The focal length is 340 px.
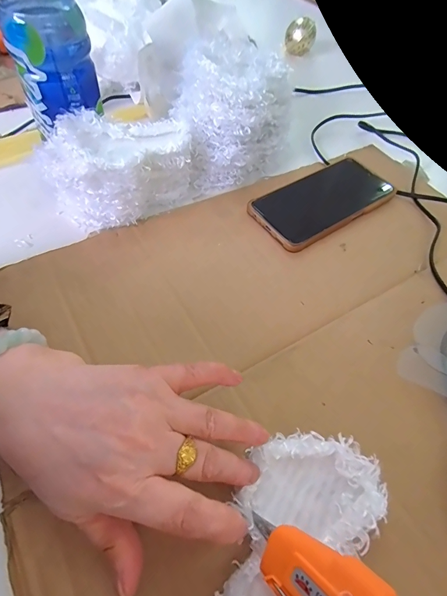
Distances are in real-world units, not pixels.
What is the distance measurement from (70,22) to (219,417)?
13.86 inches

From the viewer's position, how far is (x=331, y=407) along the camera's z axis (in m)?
0.257

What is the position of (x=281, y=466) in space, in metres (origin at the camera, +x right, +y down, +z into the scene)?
(0.039, 0.113, 0.227)

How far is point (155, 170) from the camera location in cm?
35.2

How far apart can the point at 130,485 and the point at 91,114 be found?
32.7 cm

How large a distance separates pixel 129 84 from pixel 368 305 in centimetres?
46.2

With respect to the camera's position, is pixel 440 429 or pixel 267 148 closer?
pixel 440 429

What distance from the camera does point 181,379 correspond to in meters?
0.202

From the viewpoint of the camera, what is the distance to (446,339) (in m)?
0.291

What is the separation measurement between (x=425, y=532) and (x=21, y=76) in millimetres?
479

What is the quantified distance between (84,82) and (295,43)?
49.4 cm

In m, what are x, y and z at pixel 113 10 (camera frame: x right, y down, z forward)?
(-0.143, -0.375, 0.444)

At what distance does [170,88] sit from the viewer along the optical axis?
0.399 metres

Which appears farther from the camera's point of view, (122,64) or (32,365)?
(122,64)

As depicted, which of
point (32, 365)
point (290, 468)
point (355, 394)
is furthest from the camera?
point (355, 394)

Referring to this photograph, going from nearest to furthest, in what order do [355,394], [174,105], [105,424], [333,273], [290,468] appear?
[105,424] → [290,468] → [355,394] → [333,273] → [174,105]

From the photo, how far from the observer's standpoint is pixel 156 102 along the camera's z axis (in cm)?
42.9

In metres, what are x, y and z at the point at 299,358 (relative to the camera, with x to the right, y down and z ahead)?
(0.062, 0.050, 0.279)

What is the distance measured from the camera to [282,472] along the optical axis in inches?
8.87

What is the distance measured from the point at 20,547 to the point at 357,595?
0.591 ft

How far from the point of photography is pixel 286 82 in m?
0.413

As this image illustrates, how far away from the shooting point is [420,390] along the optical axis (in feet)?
0.859

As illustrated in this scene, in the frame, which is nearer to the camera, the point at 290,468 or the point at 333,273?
the point at 290,468
